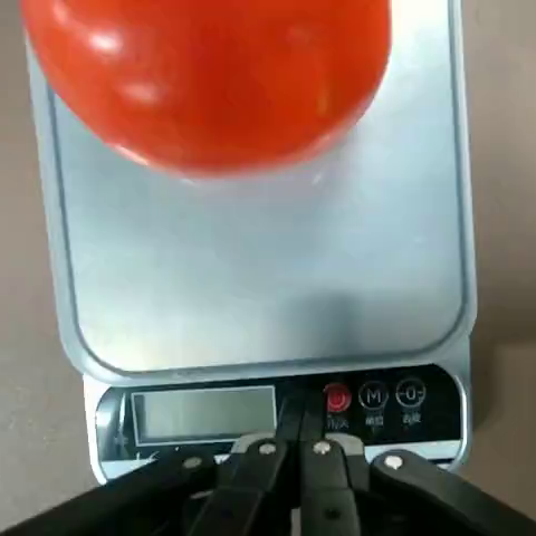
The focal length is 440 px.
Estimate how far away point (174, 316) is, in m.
0.148
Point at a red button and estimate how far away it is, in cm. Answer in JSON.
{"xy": [337, 393], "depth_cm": 16.8}
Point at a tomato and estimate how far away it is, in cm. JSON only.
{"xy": [193, 86], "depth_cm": 8.9}
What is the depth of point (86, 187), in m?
0.144
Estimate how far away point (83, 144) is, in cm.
14.3
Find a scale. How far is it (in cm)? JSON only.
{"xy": [219, 296], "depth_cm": 14.9}
